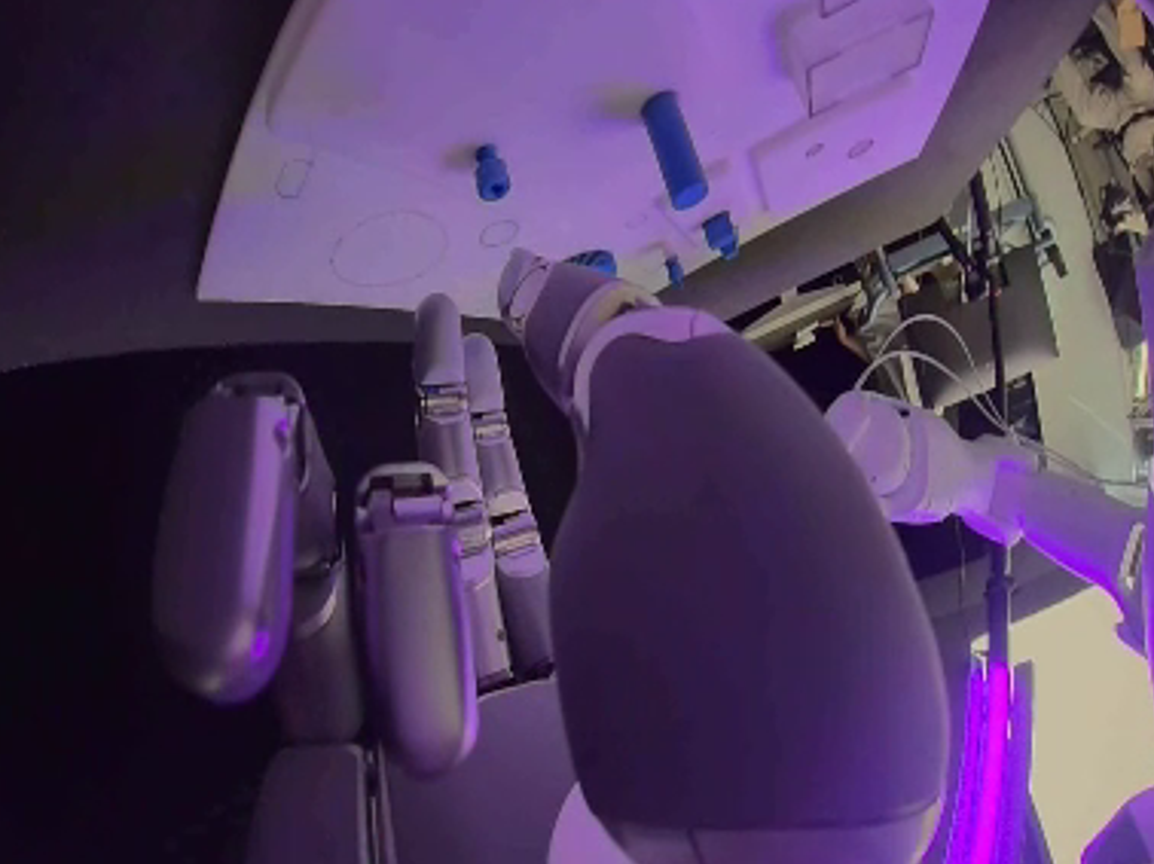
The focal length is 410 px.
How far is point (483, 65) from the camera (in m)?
0.12
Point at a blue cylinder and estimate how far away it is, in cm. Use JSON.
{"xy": [667, 129], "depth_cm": 14.5}
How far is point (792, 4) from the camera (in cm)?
12.1
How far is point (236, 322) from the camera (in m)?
0.18
